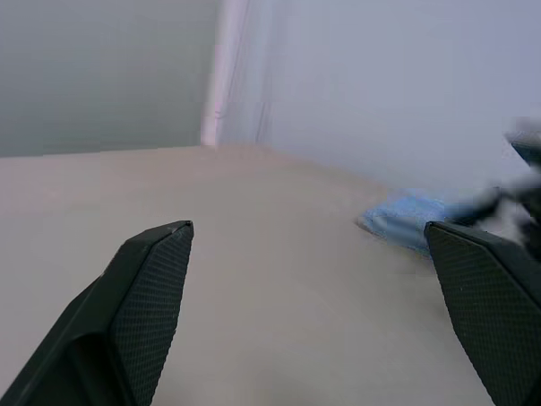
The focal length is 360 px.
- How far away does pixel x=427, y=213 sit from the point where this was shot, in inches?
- Approximately 17.4 inches.
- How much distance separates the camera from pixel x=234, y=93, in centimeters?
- Approximately 89.6 centimeters.
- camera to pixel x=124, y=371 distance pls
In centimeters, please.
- Approximately 6.3 centimeters.
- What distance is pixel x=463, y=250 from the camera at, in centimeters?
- Approximately 8.3 centimeters.
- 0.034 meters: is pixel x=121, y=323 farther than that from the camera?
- Yes.
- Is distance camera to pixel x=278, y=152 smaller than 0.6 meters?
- No.
